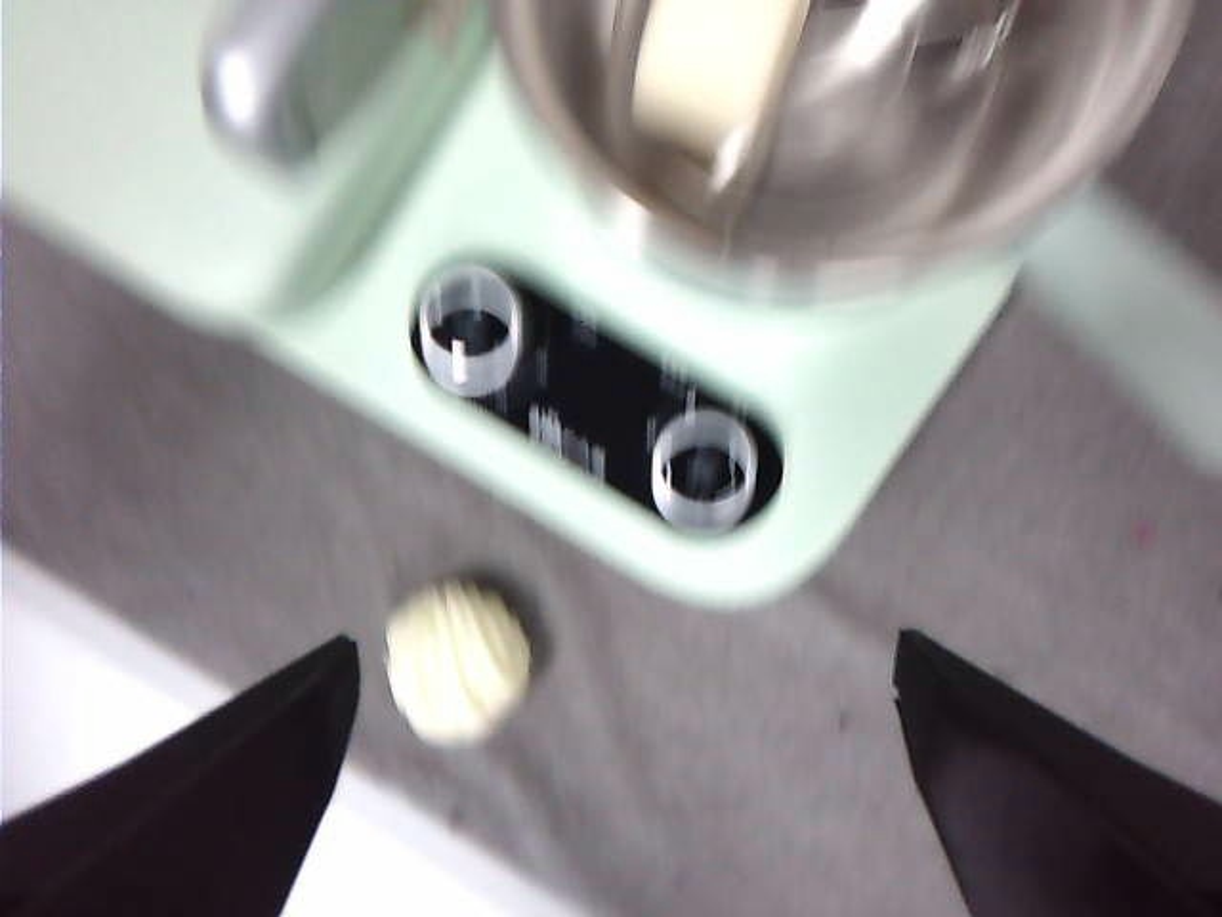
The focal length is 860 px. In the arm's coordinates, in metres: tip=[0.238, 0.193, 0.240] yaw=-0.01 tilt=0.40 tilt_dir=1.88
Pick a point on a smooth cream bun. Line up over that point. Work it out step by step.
Smooth cream bun: at (711, 58)
Where the gripper would land: (689, 552)
Offset right in the picture: about 0.007 m
Offset up in the picture: about 0.130 m
Picture right, in the arm's axes = (cos(yaw), sin(yaw)) = (cos(-0.01), sin(-0.01)) = (1.000, -0.010)
Picture up, in the arm's axes = (-sin(yaw), cos(yaw)) = (0.010, 1.000)
Move = offset right * picture right + offset up * picture up = 0.007 * (1.000, -0.010) + 0.130 * (0.010, 1.000) = (0.008, 0.130) m
Target = tip + move = (0.238, 0.193) + (0.008, 0.130) = (0.246, 0.323) m
Length of the move = sqrt(0.008^2 + 0.130^2) = 0.130 m
Lined up before the move (within 0.02 m)? 0.130 >= 0.02, so no
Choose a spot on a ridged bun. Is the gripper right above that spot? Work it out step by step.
Ridged bun: at (461, 660)
Where the gripper would land: (689, 552)
Offset right in the picture: about -0.087 m
Offset up in the picture: about -0.045 m
Picture right, in the arm's axes = (cos(yaw), sin(yaw)) = (cos(-0.01), sin(-0.01)) = (1.000, -0.010)
Picture up, in the arm's axes = (-sin(yaw), cos(yaw)) = (0.010, 1.000)
Move = offset right * picture right + offset up * picture up = -0.087 * (1.000, -0.010) + (-0.045) * (0.010, 1.000) = (-0.087, -0.044) m
Target = tip + move = (0.238, 0.193) + (-0.087, -0.044) = (0.151, 0.149) m
Length of the move = sqrt((-0.087)^2 + (-0.044)^2) = 0.097 m
Lined up (within 0.02 m)? 0.097 >= 0.02, so no
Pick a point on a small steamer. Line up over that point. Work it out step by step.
Small steamer: at (841, 115)
Where the gripper would land: (689, 552)
Offset right in the picture: about 0.041 m
Offset up in the picture: about 0.125 m
Picture right, in the arm's axes = (cos(yaw), sin(yaw)) = (cos(-0.01), sin(-0.01)) = (1.000, -0.010)
Picture up, in the arm's axes = (-sin(yaw), cos(yaw)) = (0.010, 1.000)
Move = offset right * picture right + offset up * picture up = 0.041 * (1.000, -0.010) + 0.125 * (0.010, 1.000) = (0.042, 0.125) m
Target = tip + move = (0.238, 0.193) + (0.042, 0.125) = (0.280, 0.318) m
Length of the move = sqrt(0.042^2 + 0.125^2) = 0.132 m
Lined up before the move (within 0.02 m)? 0.132 >= 0.02, so no
